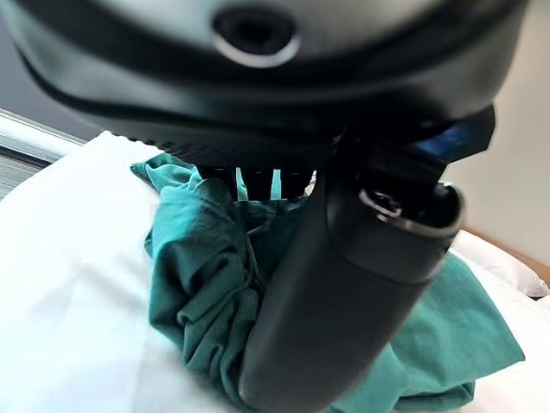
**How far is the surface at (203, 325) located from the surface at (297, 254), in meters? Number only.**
0.05

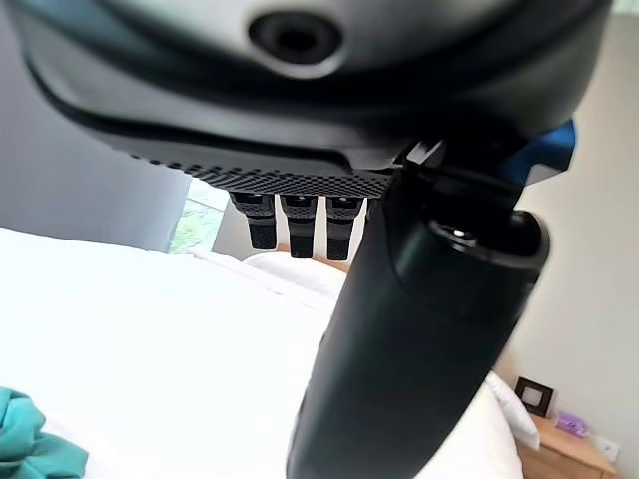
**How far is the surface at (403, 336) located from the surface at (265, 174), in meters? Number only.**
0.05

